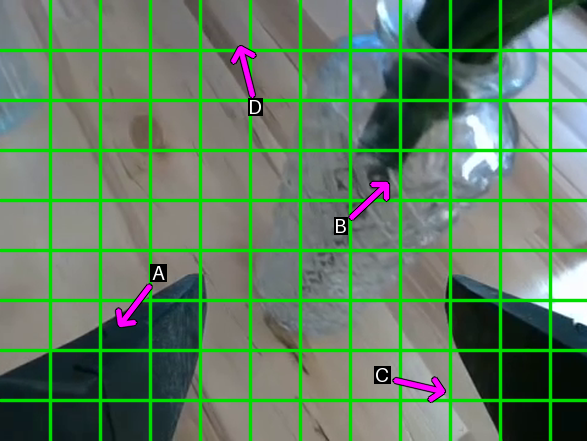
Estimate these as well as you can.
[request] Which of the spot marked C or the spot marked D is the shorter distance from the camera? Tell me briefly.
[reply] Going with the spot marked C.
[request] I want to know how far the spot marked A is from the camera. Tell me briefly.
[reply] Looks like 8 cm.
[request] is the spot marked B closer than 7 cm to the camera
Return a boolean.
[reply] False
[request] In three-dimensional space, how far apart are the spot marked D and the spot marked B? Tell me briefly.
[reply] approx 21 cm
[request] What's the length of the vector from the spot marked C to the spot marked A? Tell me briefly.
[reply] Roughly 16 cm in a straight line.
